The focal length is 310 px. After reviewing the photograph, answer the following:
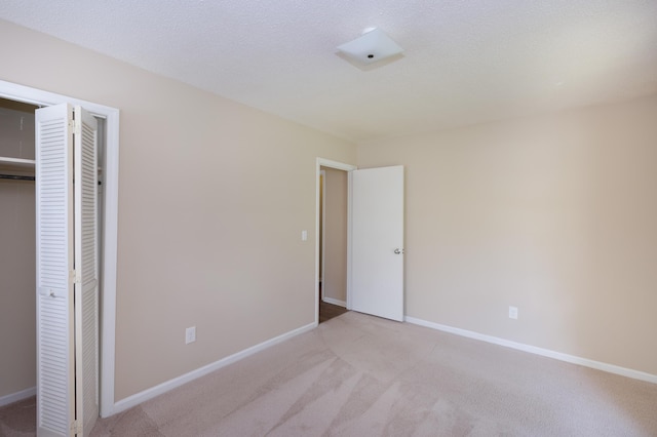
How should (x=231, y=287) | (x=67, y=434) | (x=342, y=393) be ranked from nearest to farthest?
(x=67, y=434), (x=342, y=393), (x=231, y=287)

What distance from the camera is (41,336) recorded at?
171 cm

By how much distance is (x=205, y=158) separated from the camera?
101 inches

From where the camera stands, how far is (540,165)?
9.96 ft

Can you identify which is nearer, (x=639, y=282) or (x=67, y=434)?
(x=67, y=434)

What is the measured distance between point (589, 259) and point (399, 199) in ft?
6.28

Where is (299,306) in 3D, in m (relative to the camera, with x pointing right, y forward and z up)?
(-0.33, 3.47, -0.99)

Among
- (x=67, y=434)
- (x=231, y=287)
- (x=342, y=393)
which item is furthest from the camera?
(x=231, y=287)

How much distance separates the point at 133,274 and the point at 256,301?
114cm

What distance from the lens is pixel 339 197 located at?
4621 millimetres

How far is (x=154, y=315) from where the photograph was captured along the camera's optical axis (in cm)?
229

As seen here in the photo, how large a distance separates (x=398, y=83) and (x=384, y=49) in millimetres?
596

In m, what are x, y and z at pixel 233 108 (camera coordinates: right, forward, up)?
(-0.86, 2.78, 1.00)

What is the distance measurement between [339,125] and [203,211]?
182 cm

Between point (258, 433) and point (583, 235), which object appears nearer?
point (258, 433)

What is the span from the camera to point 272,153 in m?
3.14

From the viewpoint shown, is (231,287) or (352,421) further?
(231,287)

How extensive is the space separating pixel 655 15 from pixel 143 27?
2715mm

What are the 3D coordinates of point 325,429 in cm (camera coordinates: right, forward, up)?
(-2, 193, -132)

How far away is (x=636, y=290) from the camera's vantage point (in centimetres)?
260

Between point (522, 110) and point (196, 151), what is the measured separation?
299 cm

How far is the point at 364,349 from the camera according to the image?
3.08 meters

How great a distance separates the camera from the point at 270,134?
3.13 meters
